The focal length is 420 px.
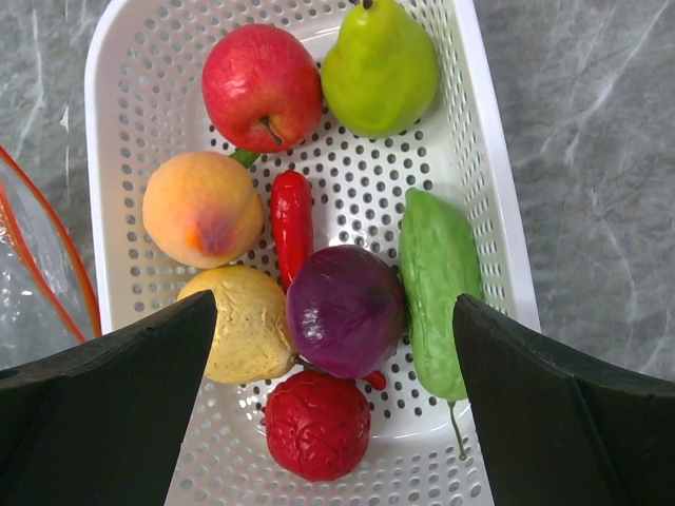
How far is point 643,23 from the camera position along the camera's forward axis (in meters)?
0.257

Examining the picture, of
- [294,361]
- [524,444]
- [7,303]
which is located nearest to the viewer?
[524,444]

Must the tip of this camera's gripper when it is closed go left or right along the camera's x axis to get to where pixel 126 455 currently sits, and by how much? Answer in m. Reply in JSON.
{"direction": "left", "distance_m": 0.044}

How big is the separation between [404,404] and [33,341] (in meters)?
0.345

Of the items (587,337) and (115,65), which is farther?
(115,65)

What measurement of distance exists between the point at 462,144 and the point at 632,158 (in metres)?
0.110

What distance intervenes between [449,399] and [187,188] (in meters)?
0.200

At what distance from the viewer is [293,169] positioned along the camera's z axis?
1.037 feet

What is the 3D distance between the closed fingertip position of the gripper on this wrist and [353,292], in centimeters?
8.1

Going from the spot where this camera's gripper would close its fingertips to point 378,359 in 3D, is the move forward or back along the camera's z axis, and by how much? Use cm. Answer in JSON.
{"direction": "forward", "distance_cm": 9.0}

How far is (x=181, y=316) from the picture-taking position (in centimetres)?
12.2

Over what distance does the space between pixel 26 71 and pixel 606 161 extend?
514 mm

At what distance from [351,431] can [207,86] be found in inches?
8.87

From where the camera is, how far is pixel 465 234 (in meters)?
0.241

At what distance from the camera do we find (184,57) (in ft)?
1.023

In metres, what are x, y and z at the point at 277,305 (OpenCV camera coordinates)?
(-0.042, 0.034, 0.260)

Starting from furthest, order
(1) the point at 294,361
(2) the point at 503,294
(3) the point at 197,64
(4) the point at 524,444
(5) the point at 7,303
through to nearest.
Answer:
(5) the point at 7,303
(3) the point at 197,64
(1) the point at 294,361
(2) the point at 503,294
(4) the point at 524,444

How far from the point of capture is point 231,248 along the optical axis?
26.1cm

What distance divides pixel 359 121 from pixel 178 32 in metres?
0.155

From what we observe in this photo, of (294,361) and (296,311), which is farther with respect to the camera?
(294,361)

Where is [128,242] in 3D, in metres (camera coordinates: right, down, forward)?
(-0.144, -0.005, 0.273)

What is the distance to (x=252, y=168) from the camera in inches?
12.75

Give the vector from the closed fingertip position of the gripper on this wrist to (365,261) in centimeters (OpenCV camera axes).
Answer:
(1.7, -1.2, 9.5)

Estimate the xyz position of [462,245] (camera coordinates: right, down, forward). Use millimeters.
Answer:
(67, -3, 238)

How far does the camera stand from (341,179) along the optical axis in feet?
0.988

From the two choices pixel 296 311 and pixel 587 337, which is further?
pixel 587 337

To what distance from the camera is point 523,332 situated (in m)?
0.103
